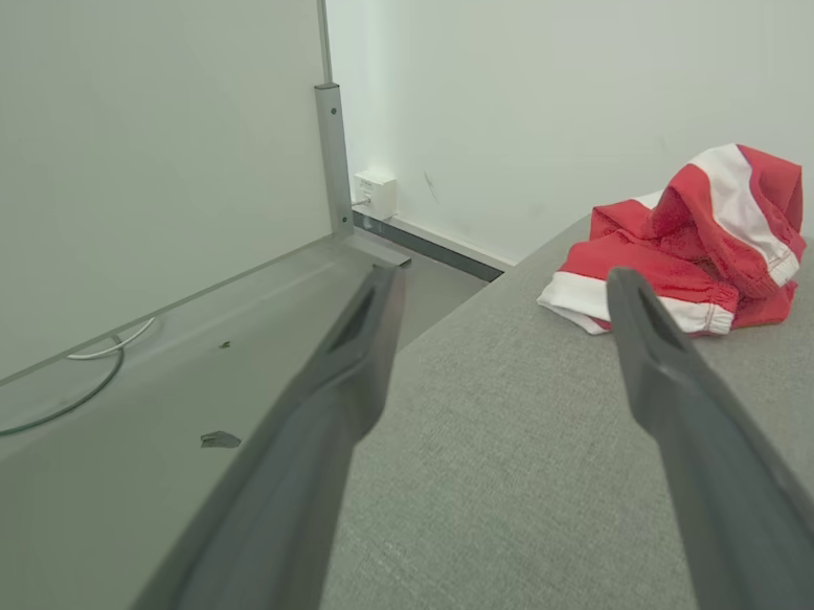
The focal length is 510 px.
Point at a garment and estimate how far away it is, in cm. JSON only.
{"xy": [706, 233], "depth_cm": 33.8}
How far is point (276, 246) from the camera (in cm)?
96.9
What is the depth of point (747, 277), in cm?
33.9
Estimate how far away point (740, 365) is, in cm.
33.2
